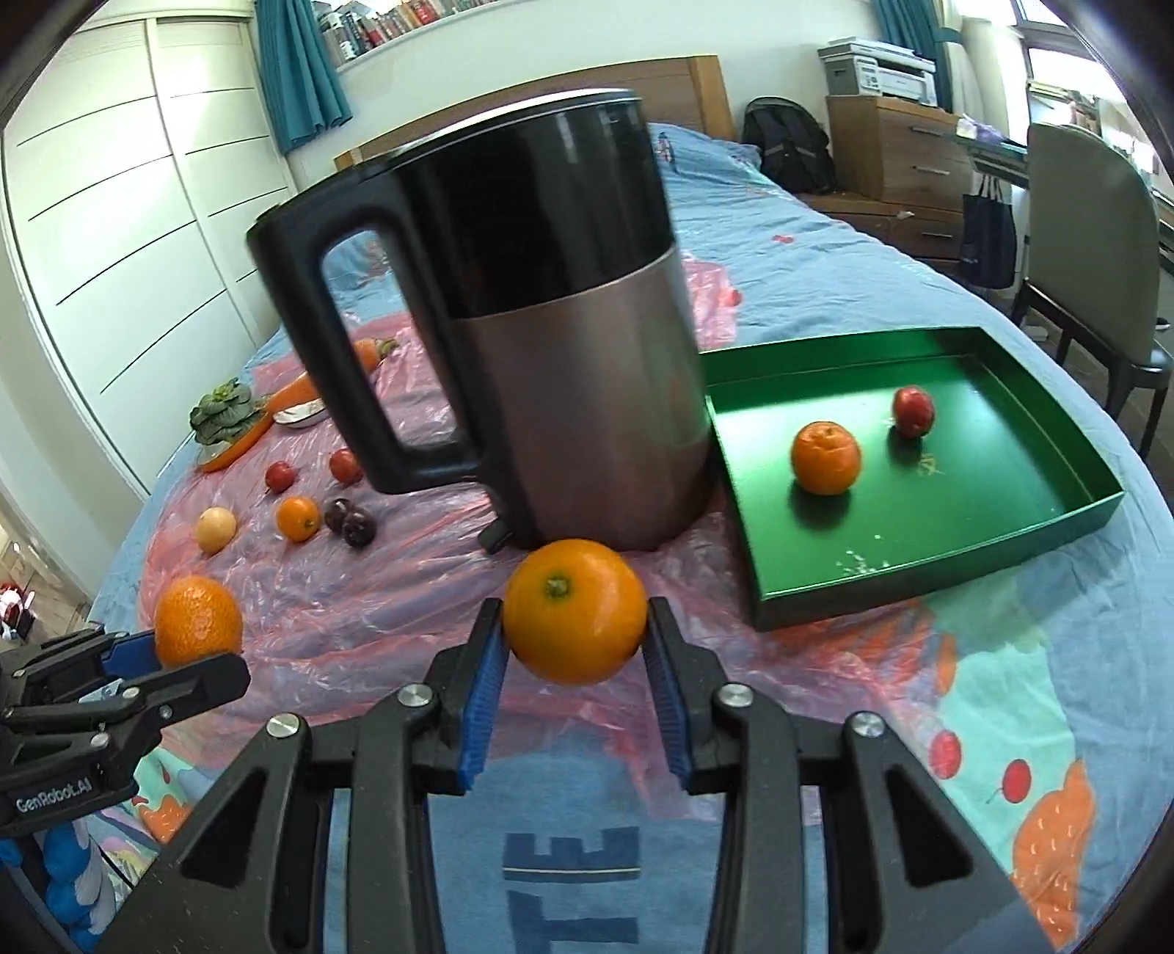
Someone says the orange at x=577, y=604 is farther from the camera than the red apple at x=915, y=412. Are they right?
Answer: no
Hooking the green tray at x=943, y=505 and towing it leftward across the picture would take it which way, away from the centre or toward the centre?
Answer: toward the centre
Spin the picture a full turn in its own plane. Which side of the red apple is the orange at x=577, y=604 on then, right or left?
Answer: left
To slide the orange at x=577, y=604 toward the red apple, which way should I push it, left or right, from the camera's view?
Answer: right
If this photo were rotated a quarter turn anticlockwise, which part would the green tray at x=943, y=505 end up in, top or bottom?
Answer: top
